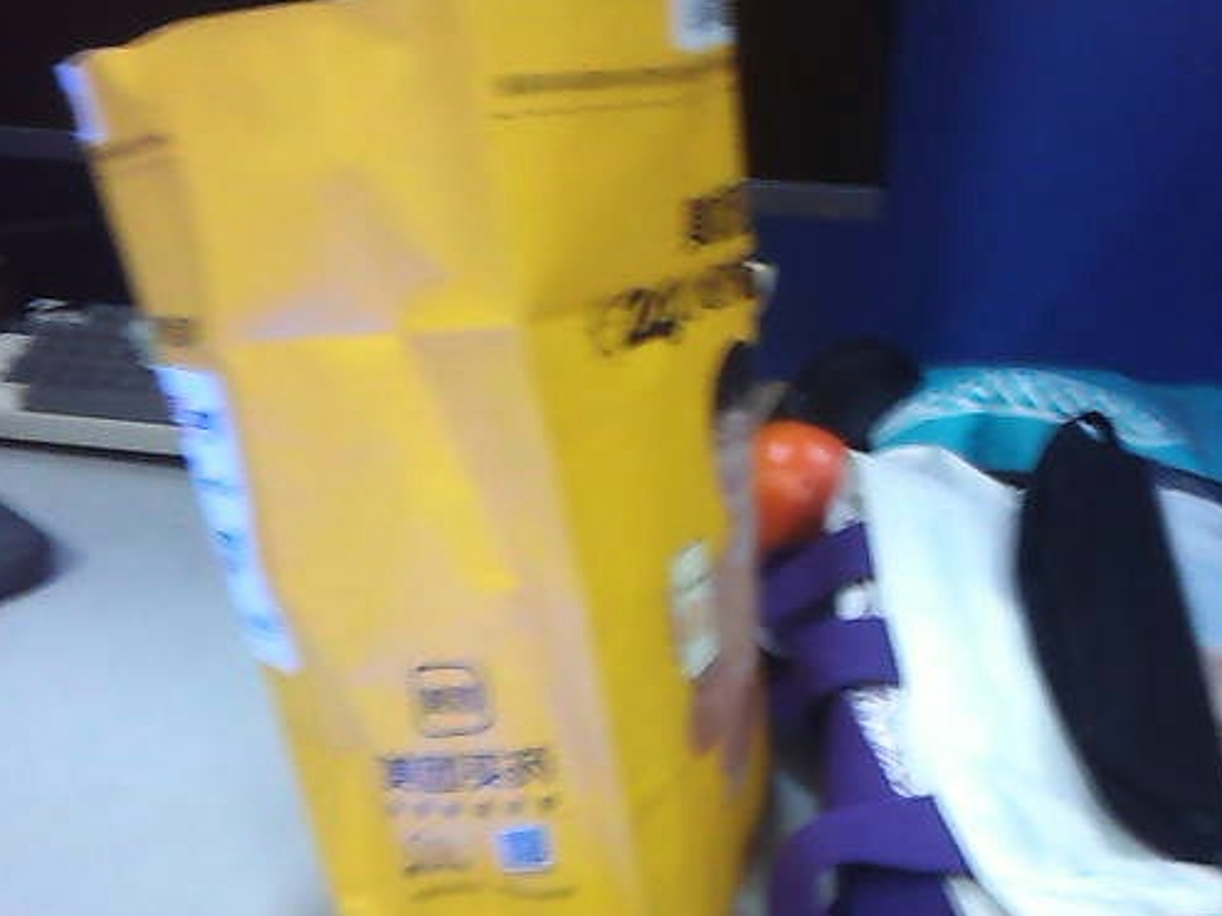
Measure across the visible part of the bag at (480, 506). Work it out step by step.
Actual size ≈ 15.0 cm
Edges: (230, 587), (749, 419)
Size in the image = √((749 - 230)² + (587 - 419)²) = 546 px
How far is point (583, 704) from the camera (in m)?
0.269
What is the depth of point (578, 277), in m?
0.237
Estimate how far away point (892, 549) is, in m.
0.444
